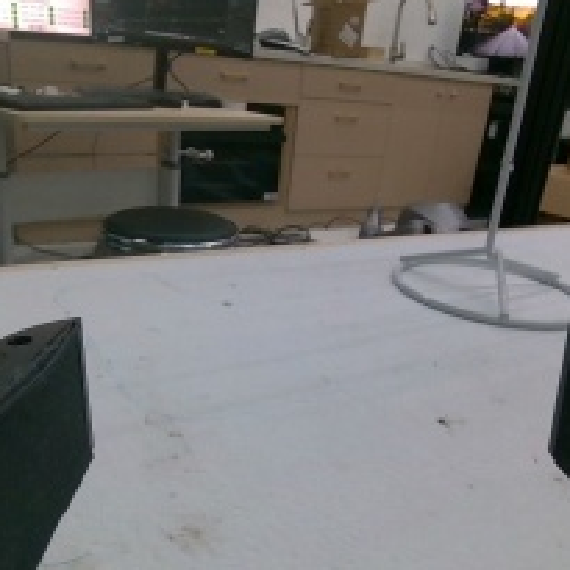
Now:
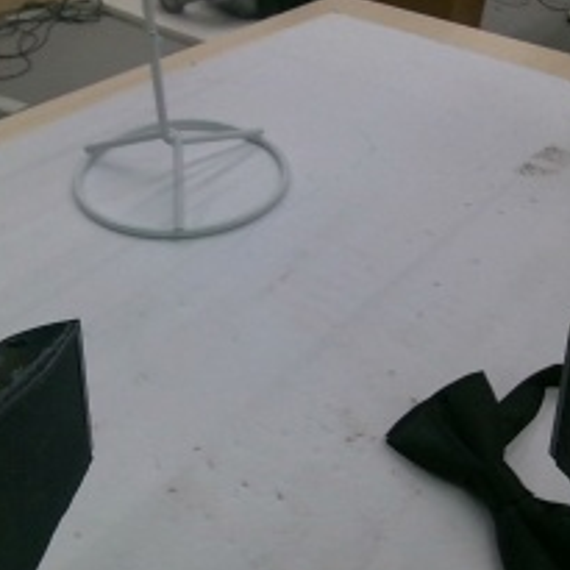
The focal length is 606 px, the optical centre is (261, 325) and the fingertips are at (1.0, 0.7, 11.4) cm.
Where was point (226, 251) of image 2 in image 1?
[550, 341]
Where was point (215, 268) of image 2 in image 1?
[544, 349]
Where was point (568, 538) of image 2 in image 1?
out of view
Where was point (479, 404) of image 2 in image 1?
out of view
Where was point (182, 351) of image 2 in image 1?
[531, 392]
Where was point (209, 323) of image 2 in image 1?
[553, 381]
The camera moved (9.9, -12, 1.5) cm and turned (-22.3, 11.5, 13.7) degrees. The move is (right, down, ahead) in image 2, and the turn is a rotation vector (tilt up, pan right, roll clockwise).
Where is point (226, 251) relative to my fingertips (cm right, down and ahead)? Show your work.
In image 1: (550, 341)
Lens distortion: small
Corrected for the turn = (550, 341) rotated by (22.3, -11.5, -13.7) degrees = (397, 46)
Disparity in y = 46 − 251 = -205 px
Pixels from centre = 46 − 325 = -279 px
Depth = (focal length × move down − pixels from centre × move ahead) ÷ disparity = (606 × (-12) − (-279) × 1.5) ÷ (-205) = (-7272 − (-418.5)) ÷ (-205) = -6853.5 ÷ (-205) = 33.4 cm
Right of the camera = (x − centre x) × depth ÷ focal length = (226 − 261) × 33.4 ÷ 606 = -1.9 cm
Down from the camera = (y − centre y) × depth ÷ focal length = (251 − 325) × 33.4 ÷ 606 = -4.1 cm
Offset = (right, down, depth) − fingertips = (-1.9, -4.1, 33.4) − (1.0, 0.7, 11.4) = (-2.9, -4.8, 22.0) cm
Between the fingers? no
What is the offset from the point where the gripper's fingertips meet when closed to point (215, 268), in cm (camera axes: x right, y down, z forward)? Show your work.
In image 1: (544, 349)
Lens distortion: small
Corrected for the turn = (544, 349) rotated by (22.3, -11.5, -13.7) degrees = (392, 56)
Disparity in y = 56 − 268 = -212 px
Pixels from centre = 56 − 325 = -269 px
Depth = (focal length × move down − pixels from centre × move ahead) ÷ disparity = (606 × (-12) − (-269) × 1.5) ÷ (-212) = (-7272 − (-403.5)) ÷ (-212) = -6868.5 ÷ (-212) = 32.4 cm
Right of the camera = (x − centre x) × depth ÷ focal length = (215 − 261) × 32.4 ÷ 606 = -2.5 cm
Down from the camera = (y − centre y) × depth ÷ focal length = (268 − 325) × 32.4 ÷ 606 = -3.0 cm
Offset = (right, down, depth) − fingertips = (-2.5, -3.0, 32.4) − (1.0, 0.7, 11.4) = (-3.5, -3.7, 21.0) cm
Between the fingers? no
